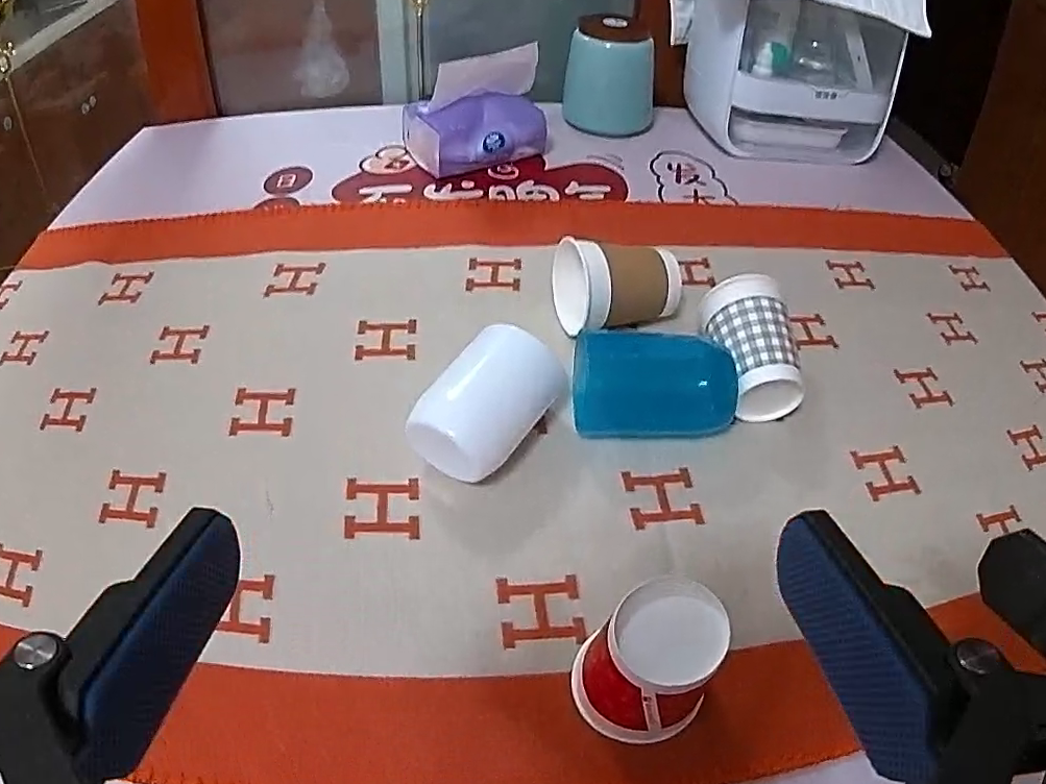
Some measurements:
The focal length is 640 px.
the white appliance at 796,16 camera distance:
619 mm
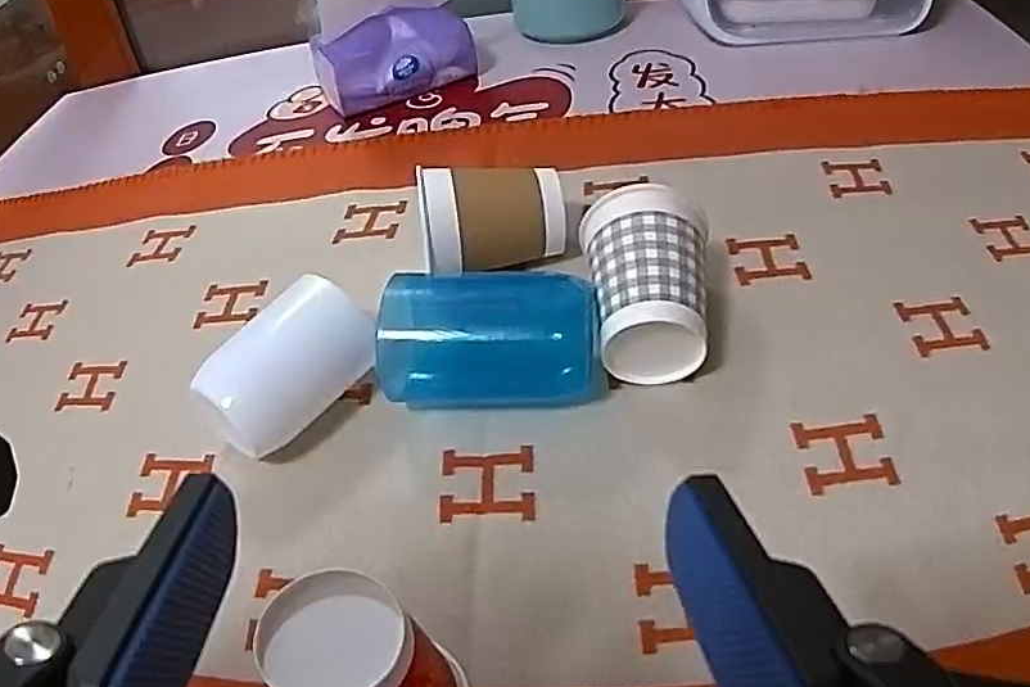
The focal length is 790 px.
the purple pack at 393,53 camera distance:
679 mm
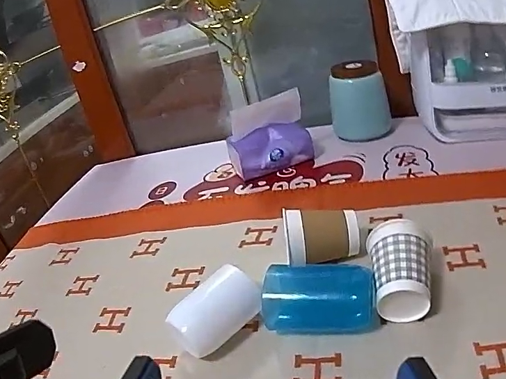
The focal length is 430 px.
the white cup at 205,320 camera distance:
409 mm
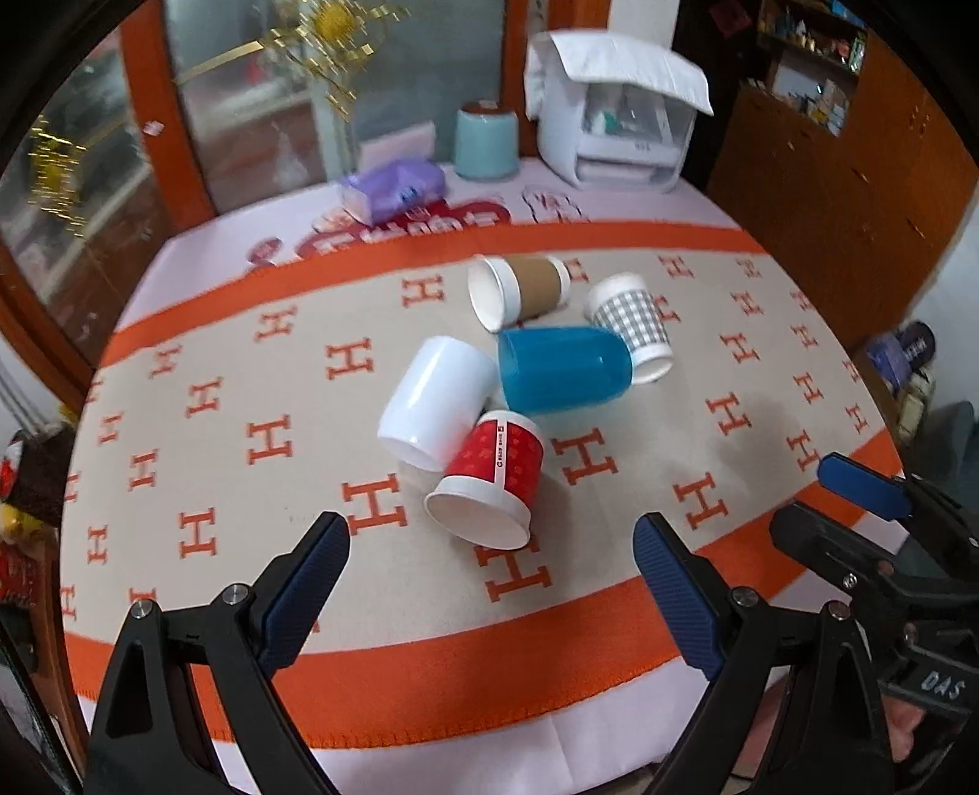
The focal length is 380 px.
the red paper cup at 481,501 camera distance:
212 mm
